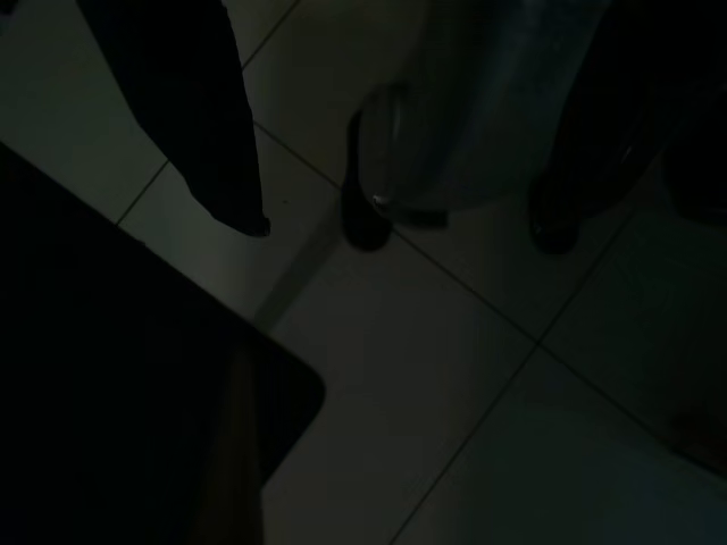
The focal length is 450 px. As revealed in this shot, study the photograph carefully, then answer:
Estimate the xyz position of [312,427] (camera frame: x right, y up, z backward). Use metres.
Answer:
(-0.071, -0.209, -0.640)

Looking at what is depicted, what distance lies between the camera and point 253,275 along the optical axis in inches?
24.62

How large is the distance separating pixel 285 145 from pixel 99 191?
259 millimetres

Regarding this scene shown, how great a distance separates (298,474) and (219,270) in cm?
30.8

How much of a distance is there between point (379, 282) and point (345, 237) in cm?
7.8

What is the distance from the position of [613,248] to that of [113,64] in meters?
0.708

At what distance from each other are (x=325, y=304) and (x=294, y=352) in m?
0.079

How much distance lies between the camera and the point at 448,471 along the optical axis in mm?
657

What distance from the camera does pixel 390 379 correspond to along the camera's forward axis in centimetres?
64.3

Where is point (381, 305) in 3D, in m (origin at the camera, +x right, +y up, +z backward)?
(0.025, -0.037, -0.637)

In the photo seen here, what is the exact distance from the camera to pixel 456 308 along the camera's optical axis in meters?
0.642

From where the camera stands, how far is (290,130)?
0.619 metres

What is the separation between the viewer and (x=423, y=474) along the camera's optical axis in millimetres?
655

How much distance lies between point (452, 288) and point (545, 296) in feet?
0.448

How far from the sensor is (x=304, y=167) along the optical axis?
62.2cm

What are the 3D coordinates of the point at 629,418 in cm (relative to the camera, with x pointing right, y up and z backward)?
(39.5, -20.6, -66.5)

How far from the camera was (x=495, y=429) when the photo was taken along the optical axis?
25.83 inches

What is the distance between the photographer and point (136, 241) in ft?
2.010
